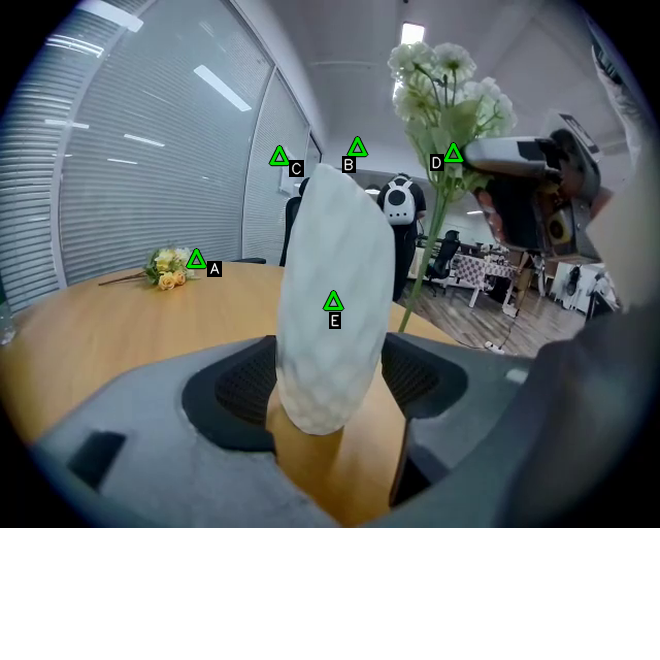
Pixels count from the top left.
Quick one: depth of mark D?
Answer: 3.6in
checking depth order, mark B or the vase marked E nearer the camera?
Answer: the vase marked E
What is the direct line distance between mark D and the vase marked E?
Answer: 5.8in
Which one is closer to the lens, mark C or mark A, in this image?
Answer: mark A
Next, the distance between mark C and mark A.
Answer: 50.9in
